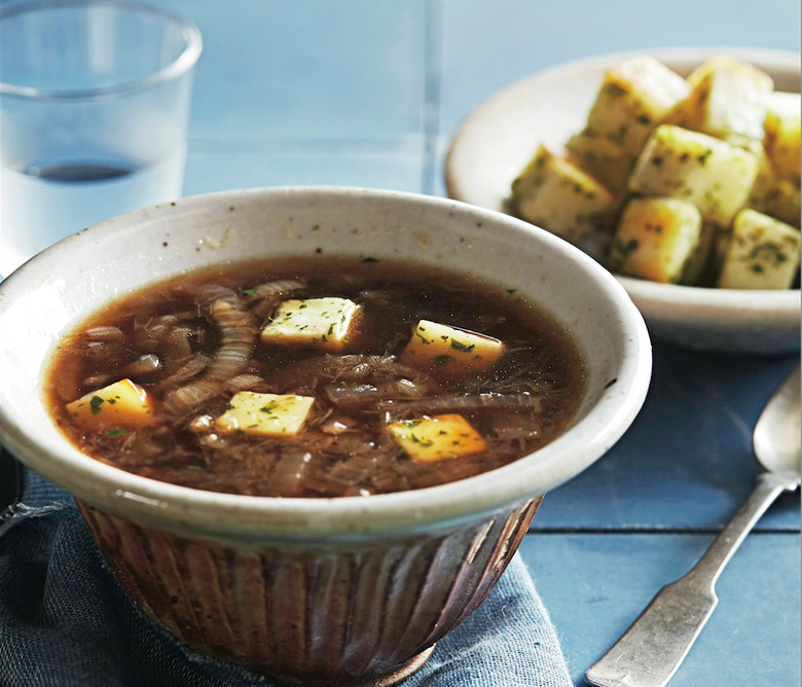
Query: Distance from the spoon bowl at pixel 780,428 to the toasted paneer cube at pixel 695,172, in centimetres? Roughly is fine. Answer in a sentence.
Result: The real-world distance between the toasted paneer cube at pixel 695,172 and the spoon bowl at pixel 780,428 is approximately 8 centimetres.
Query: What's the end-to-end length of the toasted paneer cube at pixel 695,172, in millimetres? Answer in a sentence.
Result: The true length of the toasted paneer cube at pixel 695,172, not its pixel size, is 36 millimetres.
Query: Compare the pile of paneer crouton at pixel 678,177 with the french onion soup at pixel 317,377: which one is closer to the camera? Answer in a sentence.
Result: Looking at the pile of paneer crouton at pixel 678,177 and the french onion soup at pixel 317,377, what sits nearer the lens is the french onion soup.
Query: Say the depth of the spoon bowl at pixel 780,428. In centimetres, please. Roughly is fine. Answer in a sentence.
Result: From the lens, the spoon bowl at pixel 780,428 is about 47 centimetres away.
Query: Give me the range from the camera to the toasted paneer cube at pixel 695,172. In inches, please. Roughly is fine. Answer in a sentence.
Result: The distance between the lens and the toasted paneer cube at pixel 695,172 is 19 inches.
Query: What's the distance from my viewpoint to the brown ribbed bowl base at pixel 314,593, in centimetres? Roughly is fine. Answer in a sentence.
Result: Relative to the camera, the brown ribbed bowl base at pixel 314,593 sits at a depth of 34 centimetres.
